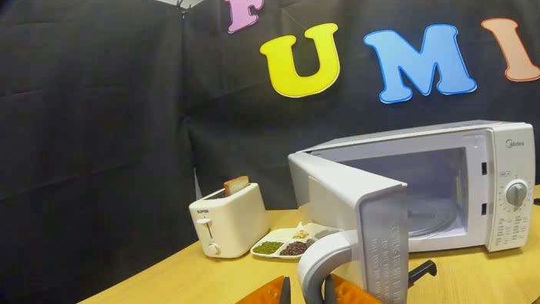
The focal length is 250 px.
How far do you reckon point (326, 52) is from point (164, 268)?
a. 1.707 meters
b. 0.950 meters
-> b
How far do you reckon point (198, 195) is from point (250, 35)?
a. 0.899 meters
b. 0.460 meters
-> a
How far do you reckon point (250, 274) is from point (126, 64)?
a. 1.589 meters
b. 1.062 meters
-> b
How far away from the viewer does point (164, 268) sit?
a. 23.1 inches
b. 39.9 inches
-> a
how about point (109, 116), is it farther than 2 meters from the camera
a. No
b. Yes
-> a
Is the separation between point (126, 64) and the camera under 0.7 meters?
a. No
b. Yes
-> a
